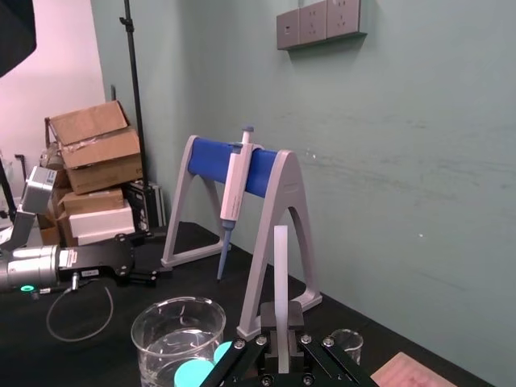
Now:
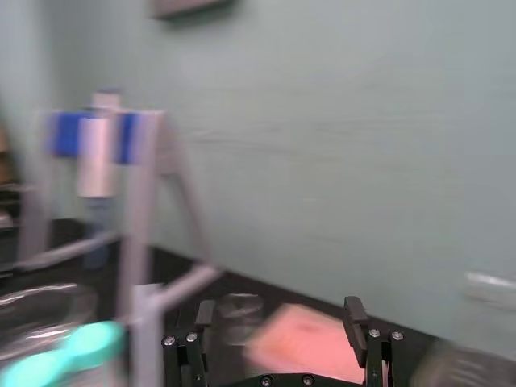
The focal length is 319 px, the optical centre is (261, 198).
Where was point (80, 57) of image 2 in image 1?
[211, 80]
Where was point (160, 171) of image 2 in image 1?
[284, 204]
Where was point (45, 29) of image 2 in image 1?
[187, 56]
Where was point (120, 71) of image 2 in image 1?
[244, 94]
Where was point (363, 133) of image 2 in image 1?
[494, 177]
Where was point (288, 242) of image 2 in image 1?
[390, 277]
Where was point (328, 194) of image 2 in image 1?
[443, 236]
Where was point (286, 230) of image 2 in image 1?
[389, 265]
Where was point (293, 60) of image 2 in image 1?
[420, 94]
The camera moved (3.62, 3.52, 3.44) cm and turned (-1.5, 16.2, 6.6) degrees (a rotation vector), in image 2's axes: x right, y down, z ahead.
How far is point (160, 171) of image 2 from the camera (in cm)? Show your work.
Match in image 1: (284, 204)
Lens distortion: small
Without the rotation = (284, 204) rotated by (1.5, -16.2, -6.6) degrees = (193, 198)
Shift in x = 193 - 160 = 33 px
Pixels from centre = 193 - 261 = -68 px
Depth = (focal length * move right - pixels from centre * move ahead) / shift = (319 * 3.62 - (-68) * 3.44) / 33 = (1154.78 - (-233.92)) / 33 = 1388.7 / 33 = 42.1 cm
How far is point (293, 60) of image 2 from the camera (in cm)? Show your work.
Match in image 1: (420, 94)
Lens distortion: small
Without the rotation = (420, 94) rotated by (1.5, -16.2, -6.6) degrees = (308, 83)
Shift in y = 83 - 60 = 23 px
Pixels from centre = 83 - 198 = -115 px
Depth = (focal length * move down - pixels from centre * move ahead) / shift = (319 * 3.52 - (-115) * 3.44) / 23 = (1122.88 - (-395.6)) / 23 = 1518.48 / 23 = 66.0 cm
